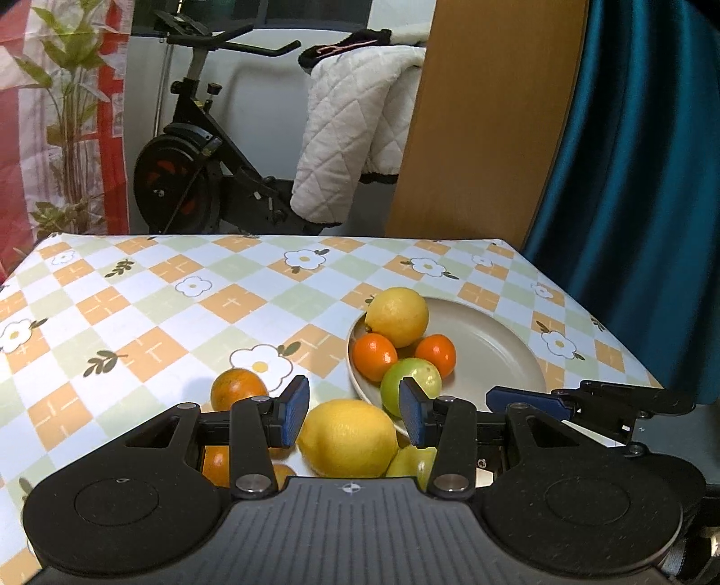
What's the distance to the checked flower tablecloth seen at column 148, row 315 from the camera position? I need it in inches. 12.0 in
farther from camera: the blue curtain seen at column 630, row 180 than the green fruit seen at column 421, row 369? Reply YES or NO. YES
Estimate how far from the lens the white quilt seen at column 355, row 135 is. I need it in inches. 28.9 in
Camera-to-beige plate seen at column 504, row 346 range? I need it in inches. 13.1 in
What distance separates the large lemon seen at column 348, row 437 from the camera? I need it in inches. 7.5 in
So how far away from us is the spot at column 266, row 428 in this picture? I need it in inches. 3.9 in
